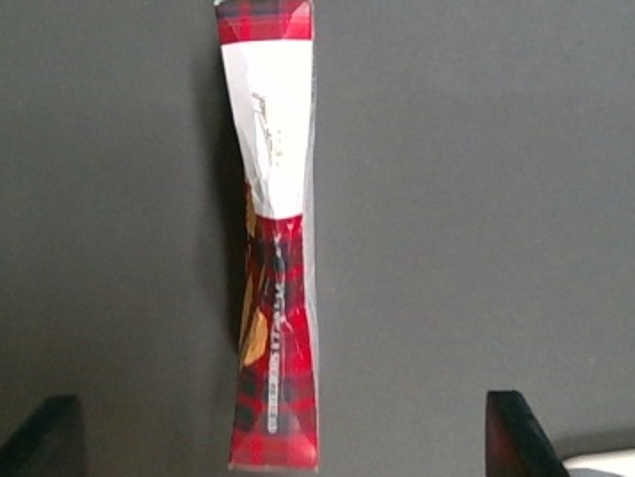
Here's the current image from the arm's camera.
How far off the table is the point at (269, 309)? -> Its height is 11 cm.
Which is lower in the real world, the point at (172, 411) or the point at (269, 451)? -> It's the point at (172, 411).
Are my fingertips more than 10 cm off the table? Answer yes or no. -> yes
